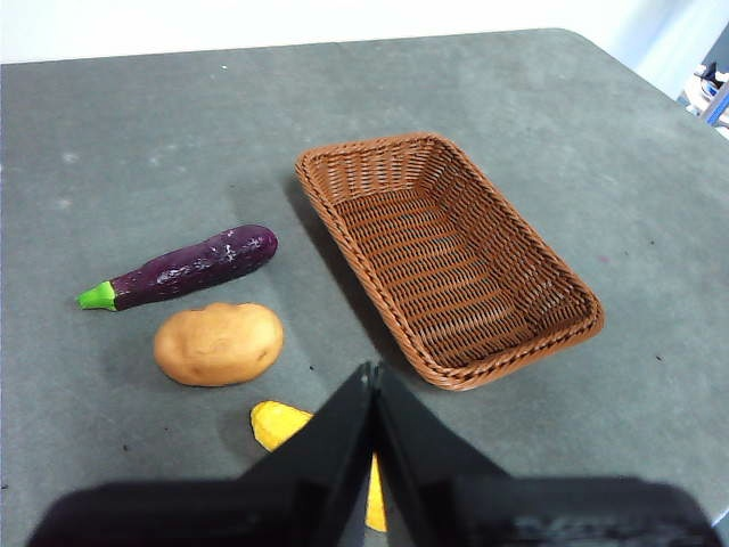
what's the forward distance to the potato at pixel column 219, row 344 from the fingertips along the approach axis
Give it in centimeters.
approx. 21.5 centimeters

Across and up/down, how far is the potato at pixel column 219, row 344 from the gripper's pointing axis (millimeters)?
left: 110 millimeters, down: 105 millimeters

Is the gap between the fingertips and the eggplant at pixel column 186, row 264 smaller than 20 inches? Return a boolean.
true

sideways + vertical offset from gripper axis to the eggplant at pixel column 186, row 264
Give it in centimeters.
left: 15.8 centimeters, down: 7.5 centimeters

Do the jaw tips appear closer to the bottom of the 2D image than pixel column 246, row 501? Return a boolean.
false

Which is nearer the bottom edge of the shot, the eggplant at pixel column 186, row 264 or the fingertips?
the fingertips

